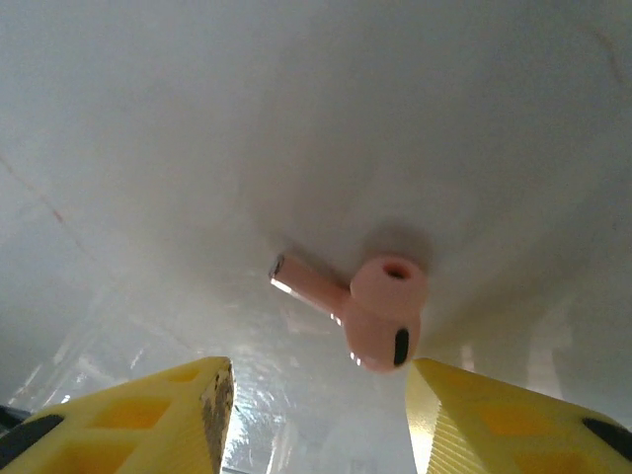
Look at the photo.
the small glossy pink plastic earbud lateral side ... Right.
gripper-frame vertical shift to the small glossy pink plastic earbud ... Up by 30 mm.
